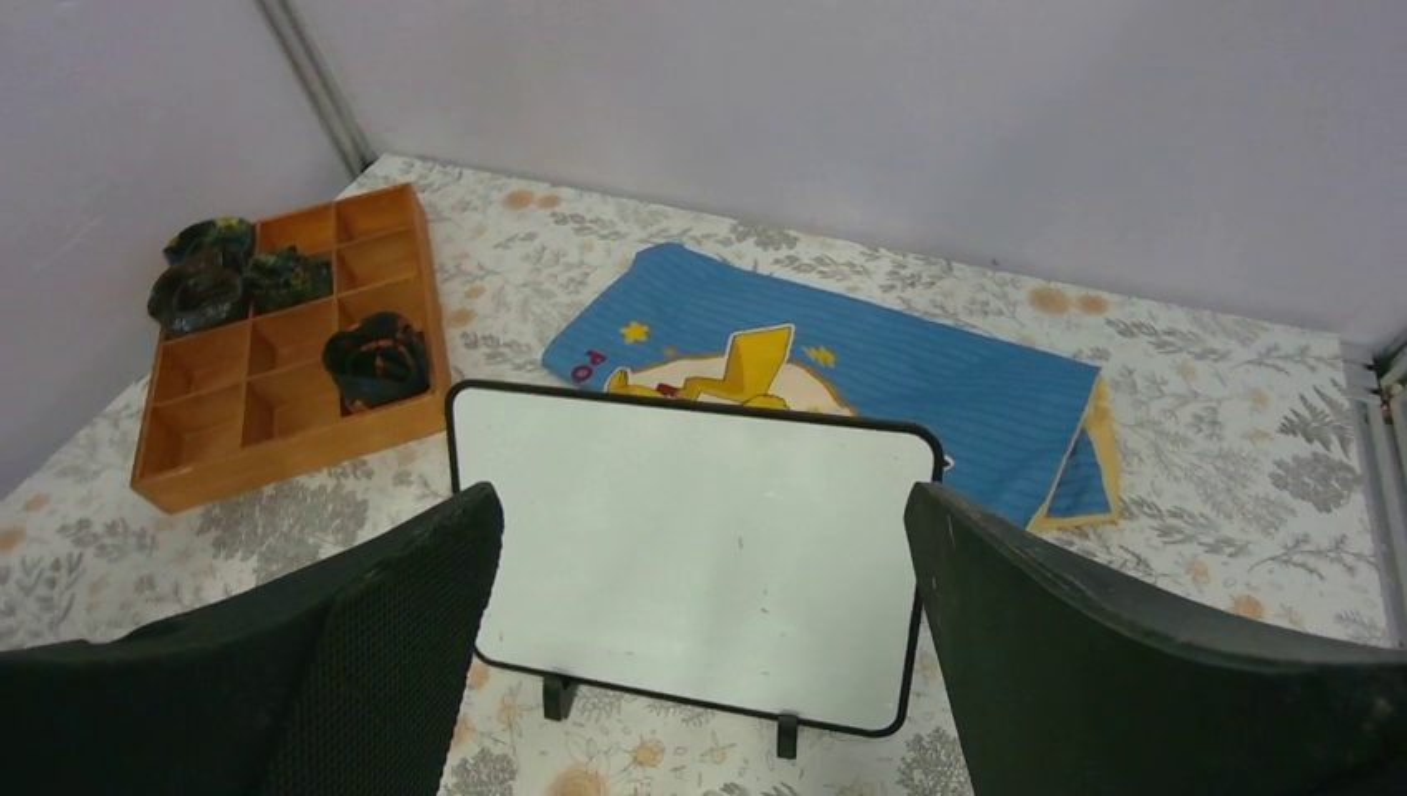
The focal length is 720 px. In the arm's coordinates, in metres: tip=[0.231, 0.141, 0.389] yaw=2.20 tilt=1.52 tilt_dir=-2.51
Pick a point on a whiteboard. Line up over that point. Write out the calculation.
Whiteboard: at (705, 581)
Where the gripper would land: below the picture
Gap right in the picture ≈ -0.025 m
Gap up in the picture ≈ 0.105 m
Picture right, in the arm's axes = (cos(yaw), sin(yaw)) = (cos(2.20), sin(2.20)) = (-0.589, 0.808)
Picture up, in the arm's axes = (-sin(yaw), cos(yaw)) = (-0.808, -0.589)
Move = gap right * picture right + gap up * picture up = -0.025 * (-0.589, 0.808) + 0.105 * (-0.808, -0.589) = (-0.070, -0.082) m
Goal = tip + move = (0.231, 0.141) + (-0.070, -0.082) = (0.161, 0.059) m
Distance to move = sqrt((-0.070)^2 + (-0.082)^2) = 0.108 m
Lined up before the move (within 0.02 m)? 0.108 >= 0.02, so no
